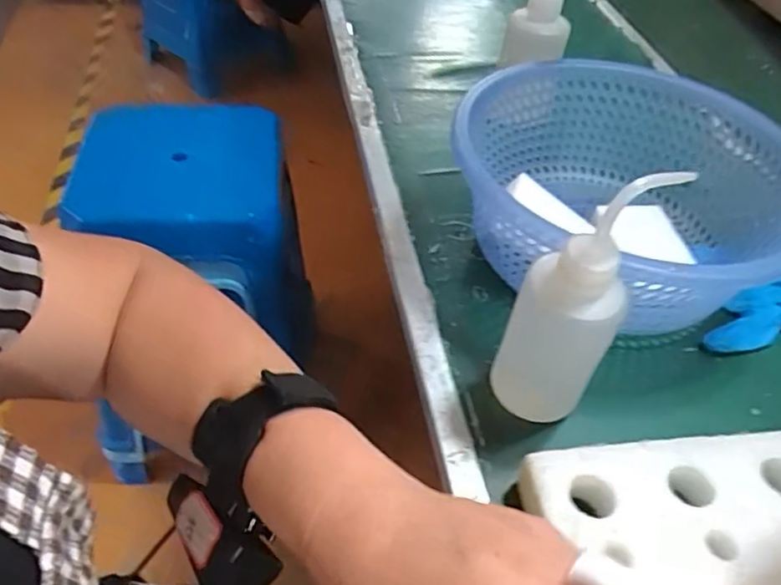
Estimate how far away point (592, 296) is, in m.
0.36
